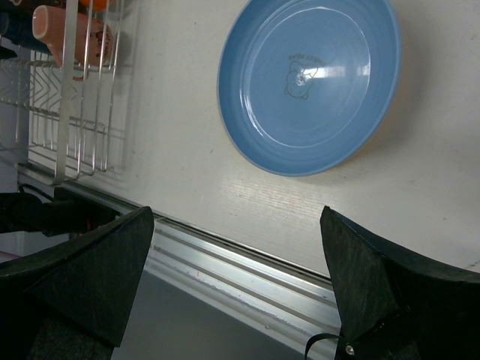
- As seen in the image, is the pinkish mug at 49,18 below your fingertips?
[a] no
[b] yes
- a
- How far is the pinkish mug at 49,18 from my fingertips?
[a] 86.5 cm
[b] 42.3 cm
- b
